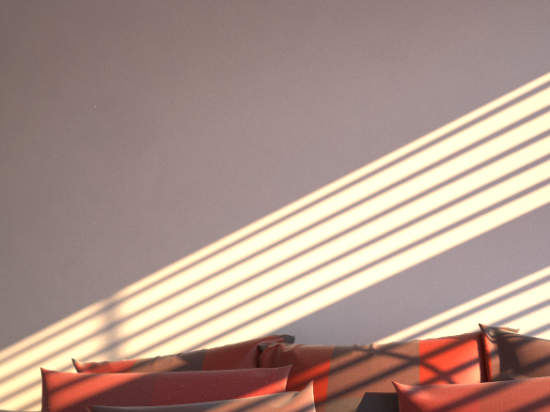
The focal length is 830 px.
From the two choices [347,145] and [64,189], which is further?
[64,189]

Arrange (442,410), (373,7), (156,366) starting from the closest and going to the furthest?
(442,410) → (156,366) → (373,7)

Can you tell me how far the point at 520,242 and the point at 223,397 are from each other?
1012mm

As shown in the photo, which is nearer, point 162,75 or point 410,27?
point 410,27

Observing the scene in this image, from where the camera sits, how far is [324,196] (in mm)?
2735

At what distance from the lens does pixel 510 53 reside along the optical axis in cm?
259

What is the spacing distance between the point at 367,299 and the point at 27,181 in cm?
135

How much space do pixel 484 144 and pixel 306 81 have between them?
62 cm

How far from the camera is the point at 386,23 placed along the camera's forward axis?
2724 millimetres

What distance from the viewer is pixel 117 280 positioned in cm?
294

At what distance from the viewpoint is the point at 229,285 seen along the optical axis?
2809 mm

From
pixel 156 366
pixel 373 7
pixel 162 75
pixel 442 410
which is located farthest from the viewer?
pixel 162 75

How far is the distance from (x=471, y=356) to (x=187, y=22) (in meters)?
1.50

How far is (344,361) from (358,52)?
40.1 inches

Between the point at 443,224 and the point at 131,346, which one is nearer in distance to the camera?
the point at 443,224

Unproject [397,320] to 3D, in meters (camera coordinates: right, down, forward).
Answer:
(0.39, 0.36, 2.62)

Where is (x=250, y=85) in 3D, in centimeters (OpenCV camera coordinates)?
(-8, -40, 285)

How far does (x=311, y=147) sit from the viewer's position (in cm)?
276

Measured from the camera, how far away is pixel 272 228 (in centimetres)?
278

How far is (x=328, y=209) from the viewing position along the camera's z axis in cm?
273

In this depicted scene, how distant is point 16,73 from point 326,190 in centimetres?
128

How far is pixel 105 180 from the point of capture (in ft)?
9.83

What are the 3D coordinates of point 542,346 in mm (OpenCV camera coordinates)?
(726, 382, 2241)
